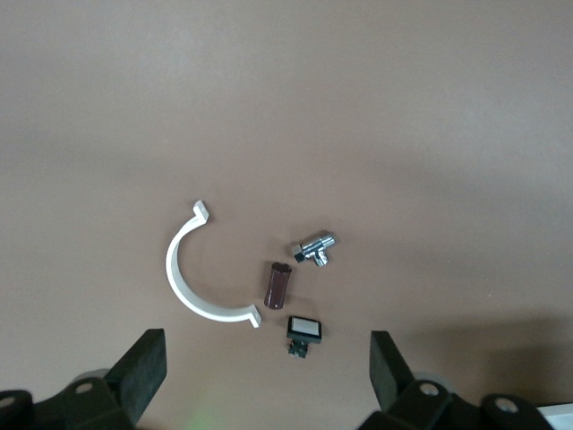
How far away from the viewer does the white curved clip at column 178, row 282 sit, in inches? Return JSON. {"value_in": 19.7}
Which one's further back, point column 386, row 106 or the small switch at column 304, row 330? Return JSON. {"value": "small switch at column 304, row 330"}
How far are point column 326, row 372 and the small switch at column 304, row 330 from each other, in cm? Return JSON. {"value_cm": 10.6}
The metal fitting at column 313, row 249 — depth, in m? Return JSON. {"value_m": 0.472}
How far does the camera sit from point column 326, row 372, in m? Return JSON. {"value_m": 0.557}
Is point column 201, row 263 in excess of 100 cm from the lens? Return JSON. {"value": false}
